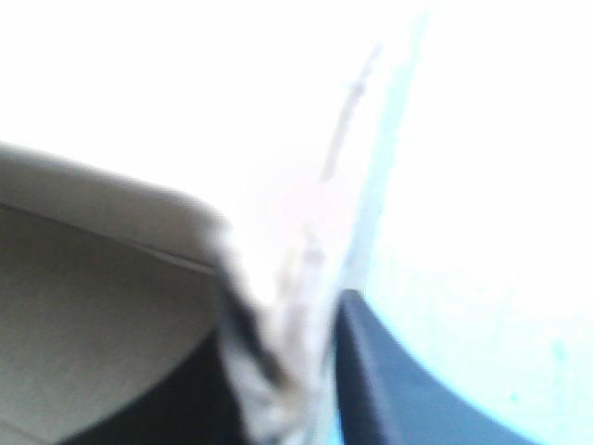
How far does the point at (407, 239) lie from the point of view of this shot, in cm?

I'd say 28.3 cm.

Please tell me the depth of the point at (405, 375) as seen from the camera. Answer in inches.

3.1 in or so.

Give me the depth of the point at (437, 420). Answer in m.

Close to 0.065 m.

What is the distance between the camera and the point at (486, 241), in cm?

Approximately 28.5 cm.

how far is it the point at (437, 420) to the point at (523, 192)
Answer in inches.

Looks like 11.1 in.

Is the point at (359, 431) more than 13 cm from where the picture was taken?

no

